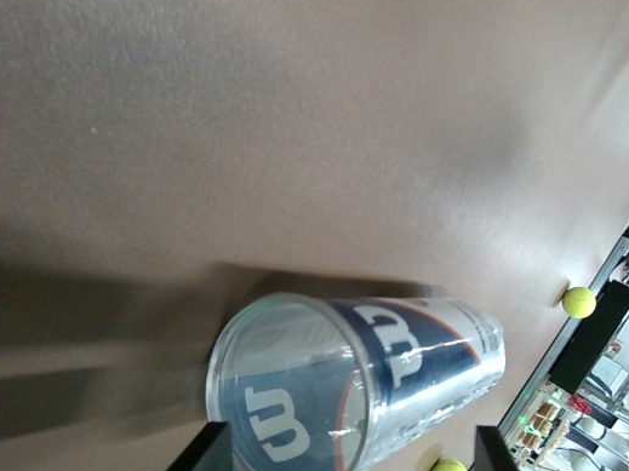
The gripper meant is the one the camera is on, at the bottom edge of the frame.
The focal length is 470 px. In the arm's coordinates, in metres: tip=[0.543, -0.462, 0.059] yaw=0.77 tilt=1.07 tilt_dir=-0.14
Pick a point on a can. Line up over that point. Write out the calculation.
Can: pixel (324, 385)
Spot straight below the gripper: (353, 456)
Gap right in the picture ≈ 0.019 m, after correcting for the viewing angle (in raw pixels, the point is left of the landing spot)
Gap up in the picture ≈ -0.018 m, after correcting for the viewing angle (in raw pixels, the point is above the landing spot)
Picture right, in the arm's axes = (cos(yaw), sin(yaw)) = (cos(0.77), sin(0.77)) = (0.718, 0.696)
Picture up, in the arm's axes = (-sin(yaw), cos(yaw)) = (-0.696, 0.718)
Move = gap right * picture right + gap up * picture up = 0.019 * (0.718, 0.696) + (-0.018) * (-0.696, 0.718) = (0.026, 0.000) m
New position = tip + move = (0.543, -0.462) + (0.026, 0.000) = (0.569, -0.462) m
Length of the move = sqrt(0.026^2 + 0.000^2) = 0.026 m
Already lined up (within 0.02 m)? 0.026 >= 0.02, so no
